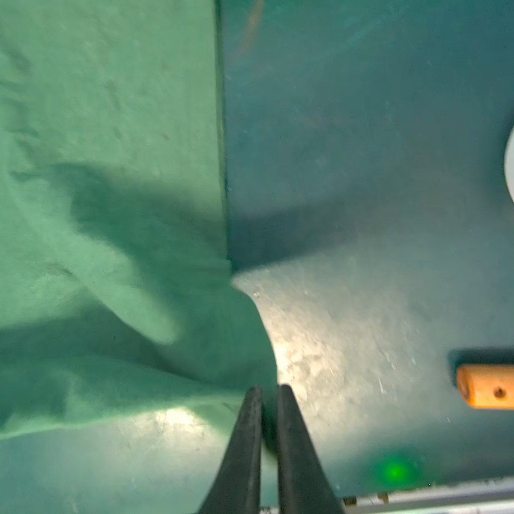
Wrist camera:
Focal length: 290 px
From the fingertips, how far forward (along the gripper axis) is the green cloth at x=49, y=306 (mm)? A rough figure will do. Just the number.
119
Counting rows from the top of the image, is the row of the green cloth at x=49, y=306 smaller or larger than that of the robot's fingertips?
smaller
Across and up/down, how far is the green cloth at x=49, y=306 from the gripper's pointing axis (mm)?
164 left and 55 down
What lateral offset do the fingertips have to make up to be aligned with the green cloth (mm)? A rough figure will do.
164 left
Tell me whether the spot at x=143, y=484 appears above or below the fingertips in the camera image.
below
